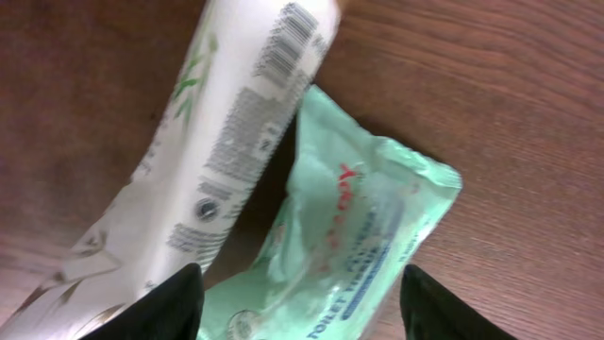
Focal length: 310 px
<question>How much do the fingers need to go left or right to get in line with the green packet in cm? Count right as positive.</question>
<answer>+2.6</answer>
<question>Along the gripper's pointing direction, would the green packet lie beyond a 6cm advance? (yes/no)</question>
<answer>No.</answer>
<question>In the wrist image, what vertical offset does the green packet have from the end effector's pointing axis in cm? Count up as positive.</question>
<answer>+1.7</answer>
